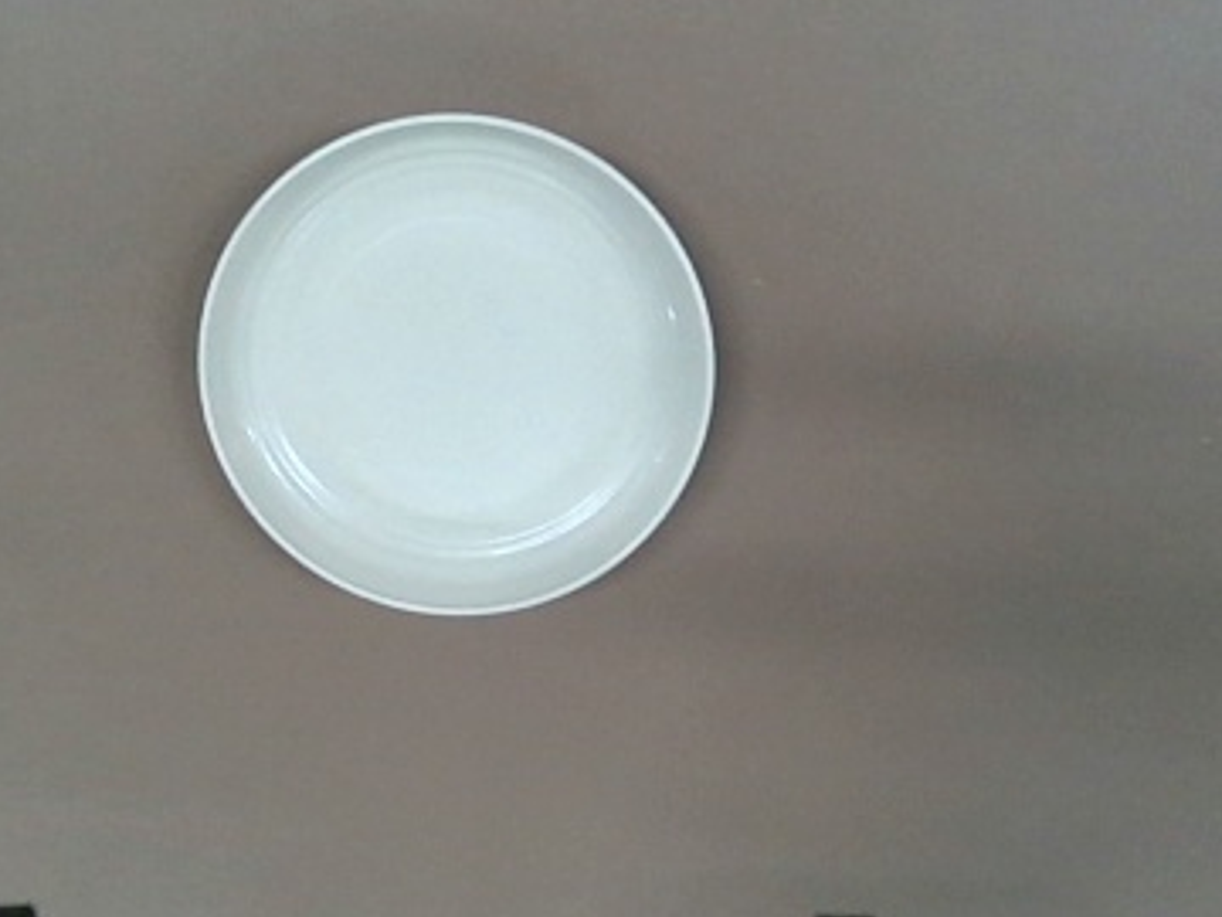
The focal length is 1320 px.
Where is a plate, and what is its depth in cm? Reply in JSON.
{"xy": [453, 327], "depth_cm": 52.1}
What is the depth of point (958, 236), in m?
0.511
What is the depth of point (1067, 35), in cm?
48.7
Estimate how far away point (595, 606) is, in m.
0.564
